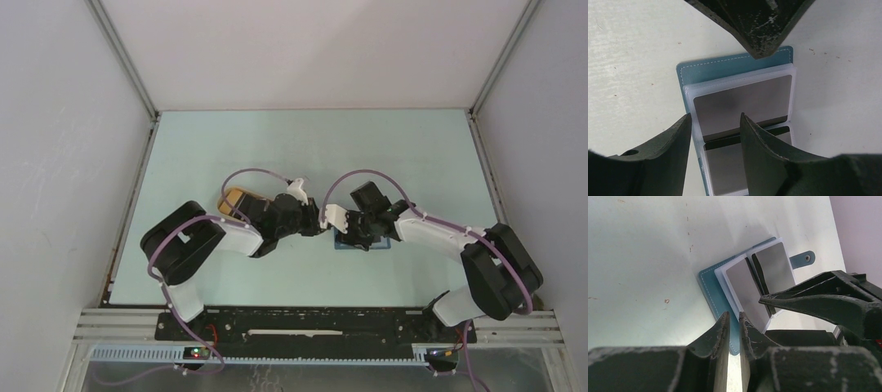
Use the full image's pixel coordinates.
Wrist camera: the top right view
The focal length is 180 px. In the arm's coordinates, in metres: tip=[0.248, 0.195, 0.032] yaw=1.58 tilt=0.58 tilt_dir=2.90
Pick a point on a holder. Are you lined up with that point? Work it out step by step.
Holder: pixel (722, 67)
Where the gripper would land: (714, 114)
Gap right in the picture ≈ 0.009 m
Gap up in the picture ≈ 0.039 m
Picture right, in the arm's axes = (cos(yaw), sin(yaw)) = (cos(1.58), sin(1.58)) = (-0.009, 1.000)
Picture up, in the arm's axes = (-sin(yaw), cos(yaw)) = (-1.000, -0.009)
Move = gap right * picture right + gap up * picture up = 0.009 * (-0.009, 1.000) + 0.039 * (-1.000, -0.009) = (-0.039, 0.009) m
Target = tip + move = (0.248, 0.195) + (-0.039, 0.009) = (0.209, 0.204) m
Length of the move = sqrt((-0.039)^2 + 0.009^2) = 0.040 m
Lined up (within 0.02 m)? 0.040 >= 0.02, so no
